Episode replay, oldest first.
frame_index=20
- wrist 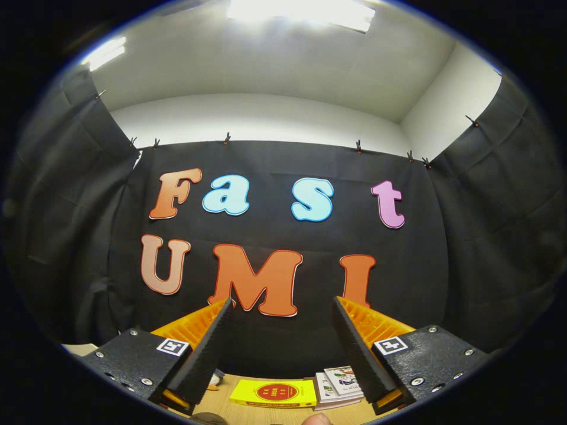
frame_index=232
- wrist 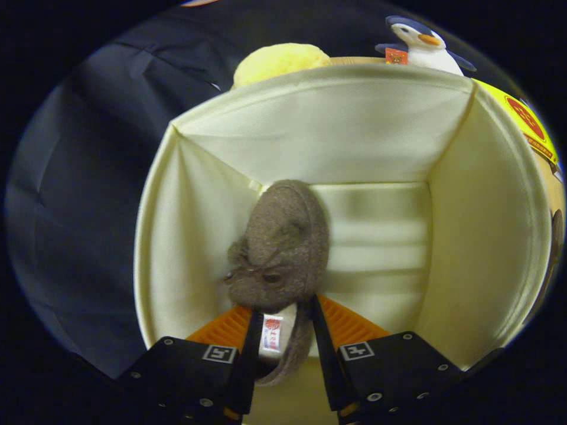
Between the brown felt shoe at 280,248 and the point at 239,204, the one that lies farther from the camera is the point at 239,204.
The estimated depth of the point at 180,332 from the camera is 10 centimeters.
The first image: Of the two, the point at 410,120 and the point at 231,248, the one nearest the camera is the point at 231,248.
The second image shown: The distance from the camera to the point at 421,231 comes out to 17 centimeters.
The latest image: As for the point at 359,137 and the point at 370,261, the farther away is the point at 370,261.
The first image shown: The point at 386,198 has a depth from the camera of 87 centimeters.
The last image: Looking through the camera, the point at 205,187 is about 15 centimeters away.
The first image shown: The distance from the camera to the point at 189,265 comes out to 74 centimeters.
